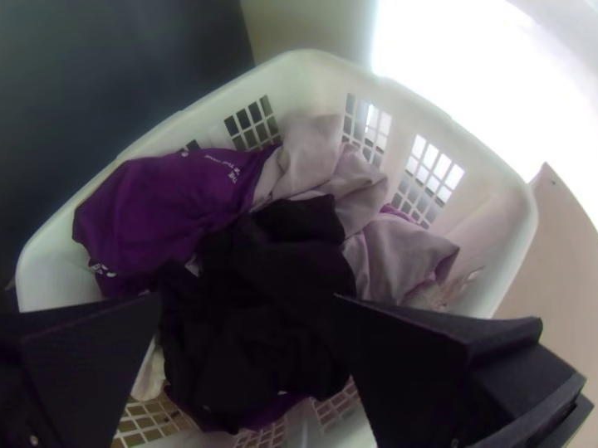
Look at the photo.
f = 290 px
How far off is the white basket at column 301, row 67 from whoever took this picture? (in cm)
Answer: approx. 39.2cm
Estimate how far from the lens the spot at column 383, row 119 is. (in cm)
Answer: approx. 36.8cm
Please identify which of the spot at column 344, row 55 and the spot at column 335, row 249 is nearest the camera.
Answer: the spot at column 335, row 249
